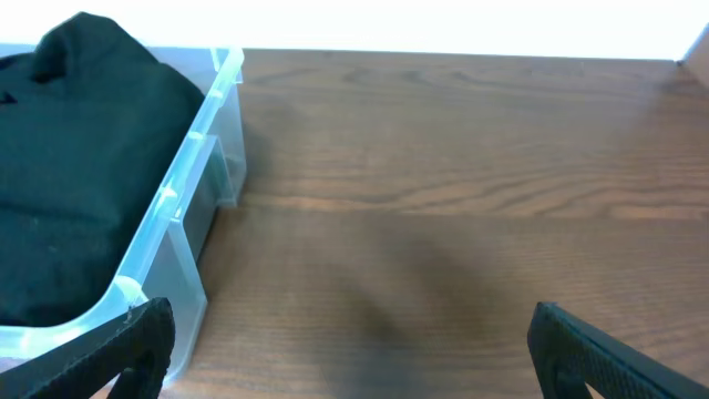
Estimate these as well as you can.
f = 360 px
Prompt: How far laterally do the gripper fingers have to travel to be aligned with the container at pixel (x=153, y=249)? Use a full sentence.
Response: To line the gripper up with the container at pixel (x=153, y=249), it needs to move 0.099 m left.

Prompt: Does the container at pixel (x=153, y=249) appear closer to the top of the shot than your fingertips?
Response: Yes.

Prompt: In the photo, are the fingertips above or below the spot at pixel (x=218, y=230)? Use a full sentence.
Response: The fingertips appear below the spot at pixel (x=218, y=230) in the photo.

